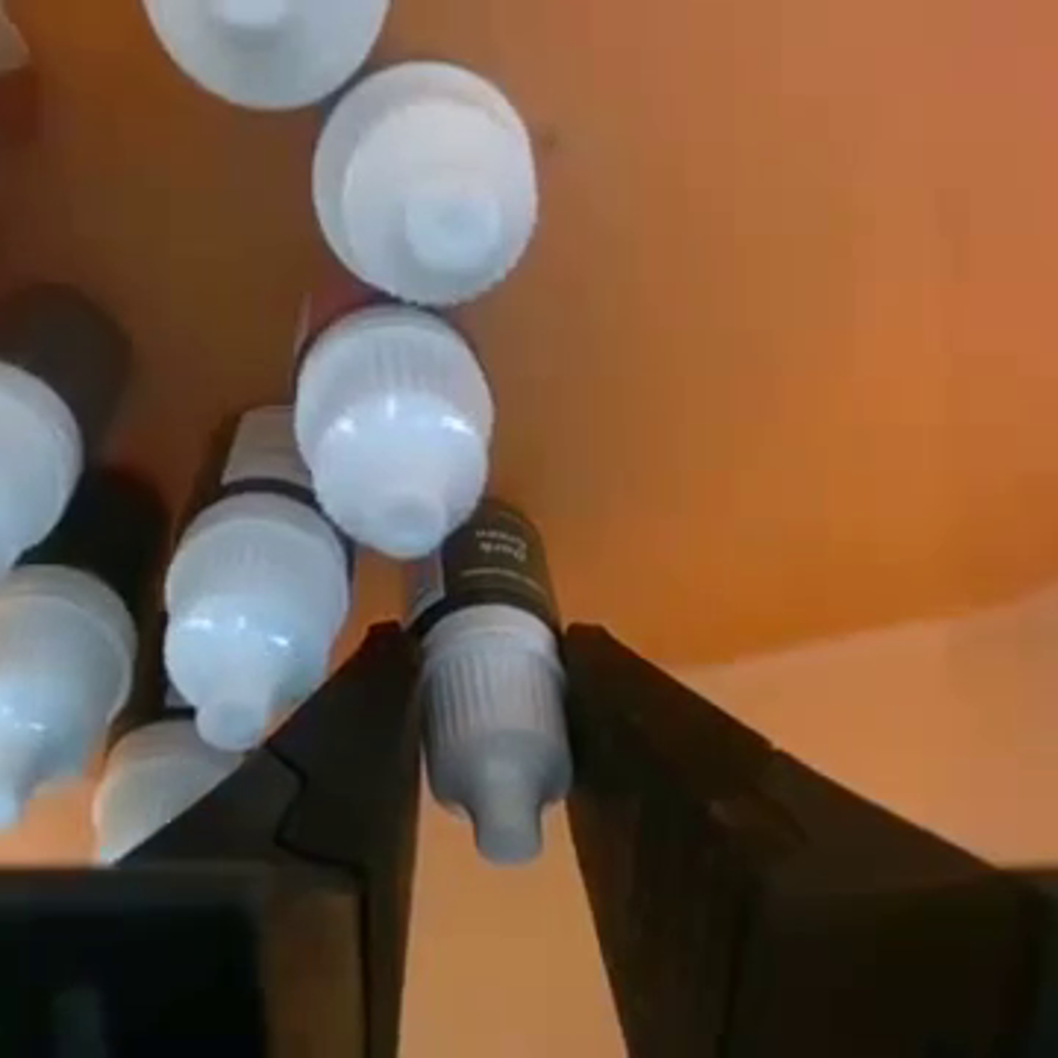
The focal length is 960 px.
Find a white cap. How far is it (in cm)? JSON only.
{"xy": [421, 157], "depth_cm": 6.8}
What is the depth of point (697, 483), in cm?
12.6
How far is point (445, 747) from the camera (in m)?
0.094
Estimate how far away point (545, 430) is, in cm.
12.1
